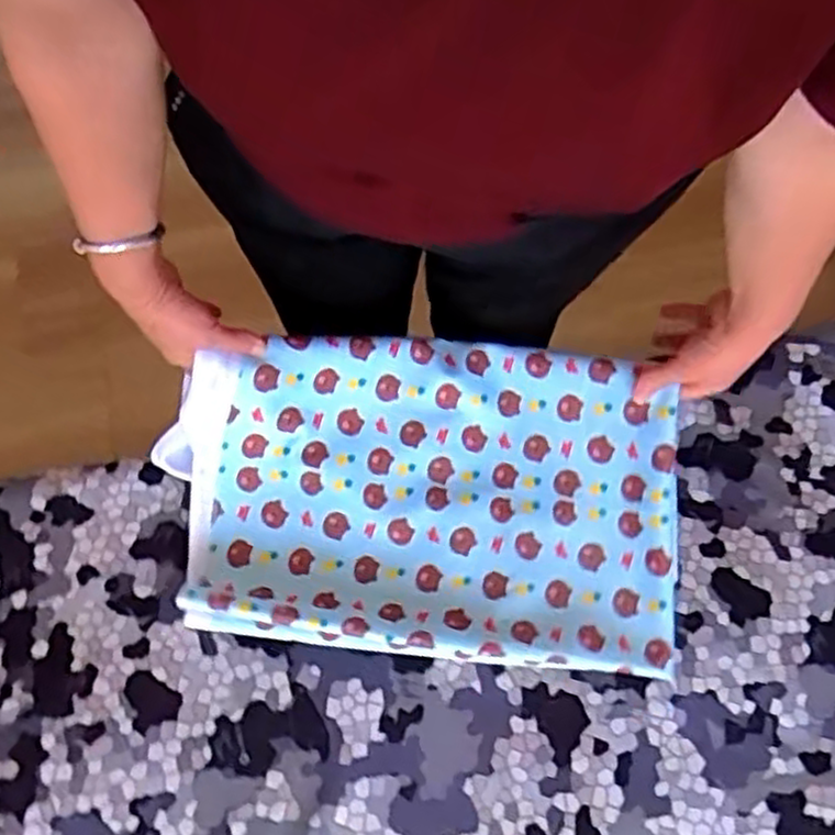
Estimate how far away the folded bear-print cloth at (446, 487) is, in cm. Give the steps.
Edge pixels: (150, 461), (676, 507)
Real size ≈ 41.8 cm
Size in pixels = sqrt((676 - 150)^2 + (507 - 461)^2) = 528 px
Focal length ≈ 810 px
Depth = focal length * real size / size in pixels = 810 * 41.8 / 528 = 64.1 cm
